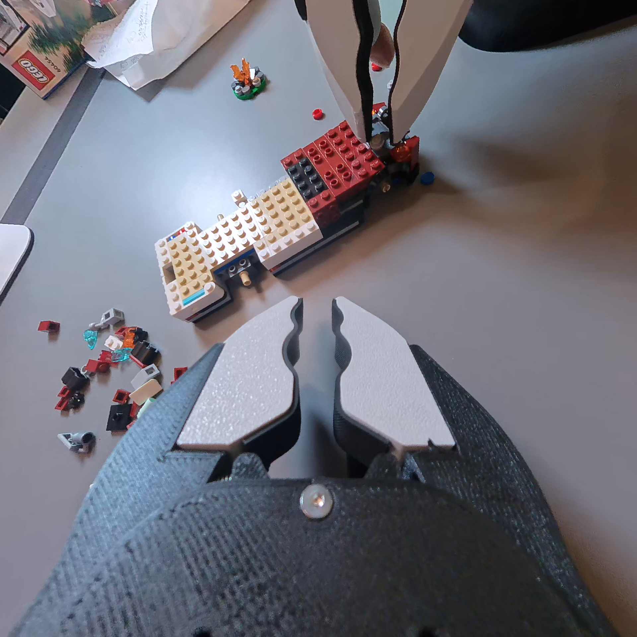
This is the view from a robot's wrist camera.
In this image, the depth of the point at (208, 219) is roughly 213 mm.
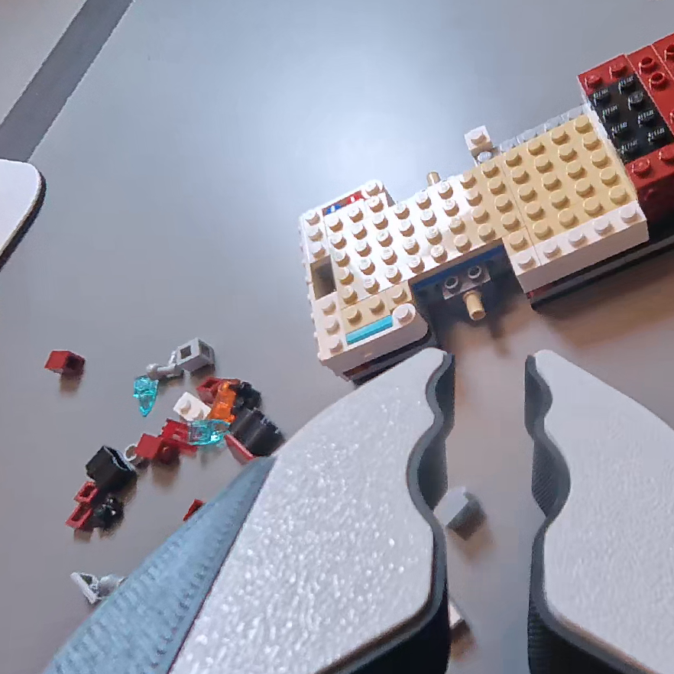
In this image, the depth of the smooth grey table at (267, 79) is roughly 328 mm.
